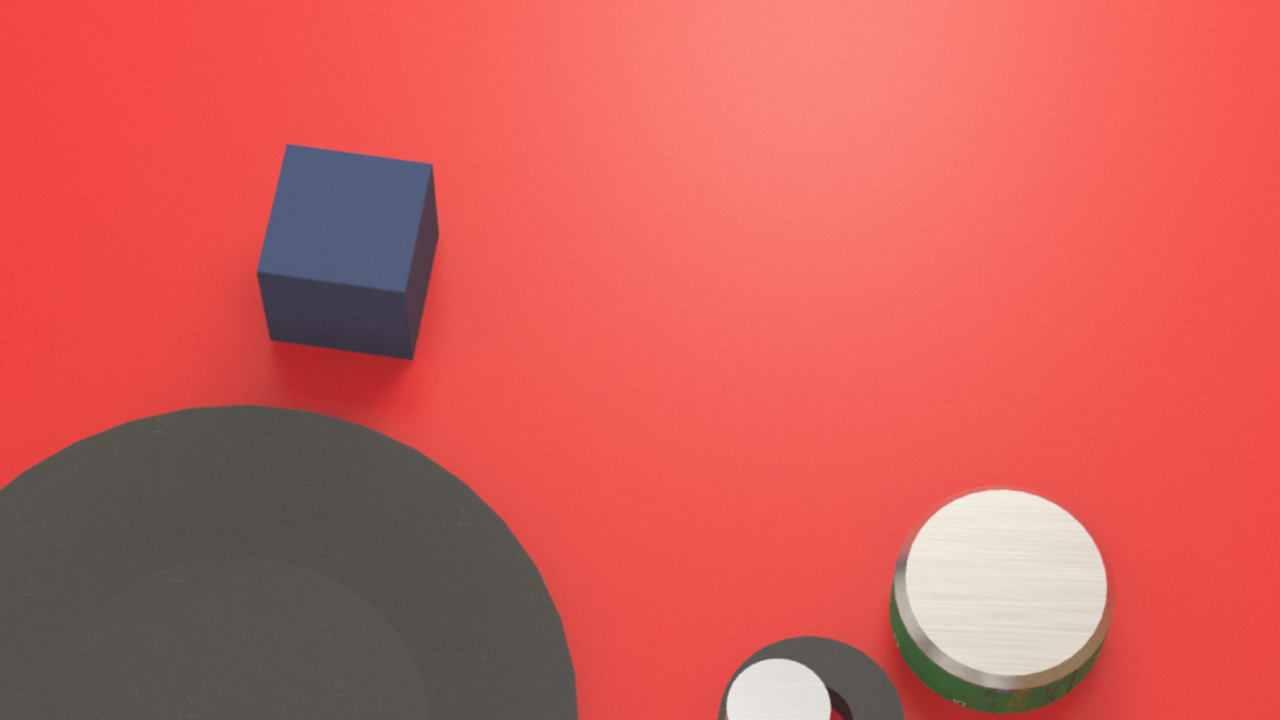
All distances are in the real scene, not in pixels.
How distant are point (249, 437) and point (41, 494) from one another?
0.275 ft

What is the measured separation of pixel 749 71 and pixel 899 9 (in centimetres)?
7.2

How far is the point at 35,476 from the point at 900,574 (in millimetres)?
340

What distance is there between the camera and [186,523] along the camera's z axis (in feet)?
4.233

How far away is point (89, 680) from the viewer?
1.265 meters

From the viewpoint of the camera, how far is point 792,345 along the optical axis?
1338 millimetres

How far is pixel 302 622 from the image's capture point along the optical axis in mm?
1277

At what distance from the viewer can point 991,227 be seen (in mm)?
1363

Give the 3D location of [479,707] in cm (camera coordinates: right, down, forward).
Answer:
(-6.2, 13.3, 125.5)

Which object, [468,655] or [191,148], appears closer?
[468,655]

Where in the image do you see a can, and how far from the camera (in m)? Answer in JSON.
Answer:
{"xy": [1001, 599], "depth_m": 1.250}

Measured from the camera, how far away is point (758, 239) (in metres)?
1.360

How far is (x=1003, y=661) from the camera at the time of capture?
1239 millimetres

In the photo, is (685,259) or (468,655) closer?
(468,655)

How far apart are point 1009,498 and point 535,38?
11.80 inches

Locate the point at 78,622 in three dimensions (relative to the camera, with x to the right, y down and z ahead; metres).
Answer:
(-0.219, 0.102, 1.275)

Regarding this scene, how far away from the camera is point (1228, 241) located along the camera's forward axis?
1361 millimetres
